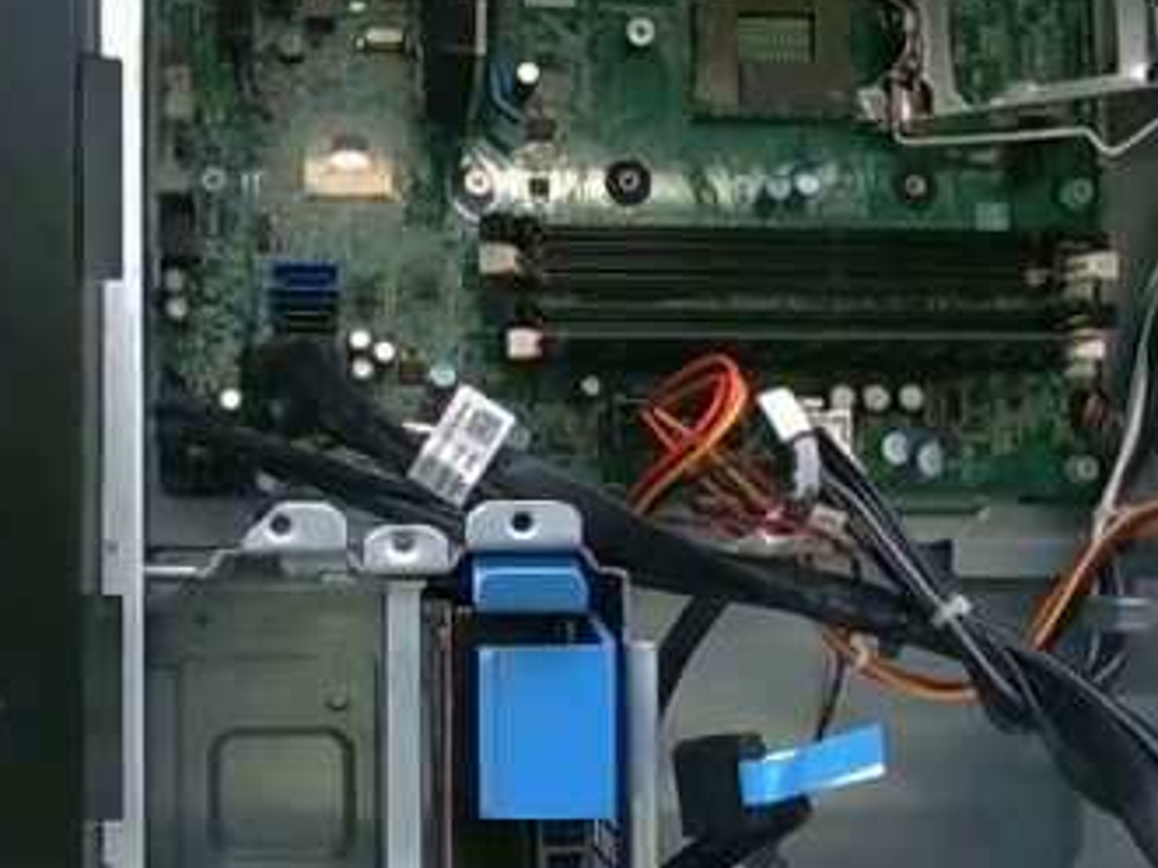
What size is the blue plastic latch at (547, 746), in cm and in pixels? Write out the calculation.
Real size ≈ 2.6 cm
Edges: (547, 645), (547, 820)
Size in the image = 820 − 645 = 175 px
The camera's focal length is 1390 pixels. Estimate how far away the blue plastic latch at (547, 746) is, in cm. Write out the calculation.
Depth = focal length × real size ÷ size in the image = 1390 × 2.6 ÷ 175 = 20.7 cm
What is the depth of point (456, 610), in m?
0.214
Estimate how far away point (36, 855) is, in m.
0.188
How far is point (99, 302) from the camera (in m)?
0.195
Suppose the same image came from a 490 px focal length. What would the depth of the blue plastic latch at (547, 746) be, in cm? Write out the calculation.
Depth = focal length × real size ÷ size in the image = 490 × 2.6 ÷ 175 = 7.3 cm
